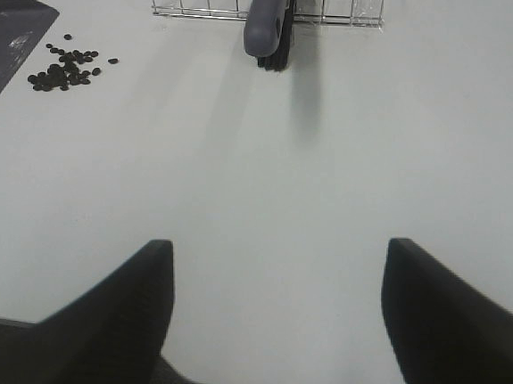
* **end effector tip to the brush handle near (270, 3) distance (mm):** 285
